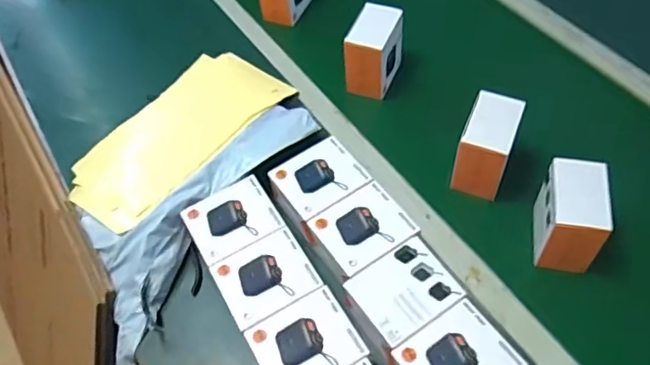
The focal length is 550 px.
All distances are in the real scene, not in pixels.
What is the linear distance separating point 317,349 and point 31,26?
0.86 metres

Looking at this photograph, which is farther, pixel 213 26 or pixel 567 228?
pixel 213 26

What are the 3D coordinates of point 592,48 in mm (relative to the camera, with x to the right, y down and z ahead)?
(431, -216, 893)

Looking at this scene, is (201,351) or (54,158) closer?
(201,351)

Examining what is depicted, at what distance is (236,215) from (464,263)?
1.005 feet

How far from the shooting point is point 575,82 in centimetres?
90.1

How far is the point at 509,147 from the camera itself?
2.287 ft

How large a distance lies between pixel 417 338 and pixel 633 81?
54.0 cm

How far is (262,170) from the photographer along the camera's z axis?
0.76 metres

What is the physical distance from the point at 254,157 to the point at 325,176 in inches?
4.20

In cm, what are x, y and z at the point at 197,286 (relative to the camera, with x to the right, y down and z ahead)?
(-16.9, 13.7, 73.2)

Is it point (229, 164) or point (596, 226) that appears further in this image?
point (229, 164)

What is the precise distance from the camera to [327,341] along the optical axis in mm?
619

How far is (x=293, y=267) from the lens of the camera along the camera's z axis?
2.200 ft

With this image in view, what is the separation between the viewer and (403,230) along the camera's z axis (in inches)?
27.32

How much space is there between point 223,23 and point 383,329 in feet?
2.25

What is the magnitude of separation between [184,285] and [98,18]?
24.61 inches

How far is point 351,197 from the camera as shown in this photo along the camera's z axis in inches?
28.60

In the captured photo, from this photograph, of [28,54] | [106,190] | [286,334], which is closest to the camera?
[286,334]

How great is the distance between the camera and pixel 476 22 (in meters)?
1.01

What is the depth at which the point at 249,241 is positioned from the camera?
2.301ft

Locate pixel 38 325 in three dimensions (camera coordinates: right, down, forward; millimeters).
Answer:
(-609, 305, 1178)

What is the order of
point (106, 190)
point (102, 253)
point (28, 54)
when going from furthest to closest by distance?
point (28, 54) > point (106, 190) > point (102, 253)
